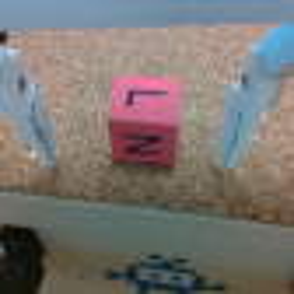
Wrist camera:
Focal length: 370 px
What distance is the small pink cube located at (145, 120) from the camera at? 18.2 centimetres.
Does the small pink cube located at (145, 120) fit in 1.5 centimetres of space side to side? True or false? False.
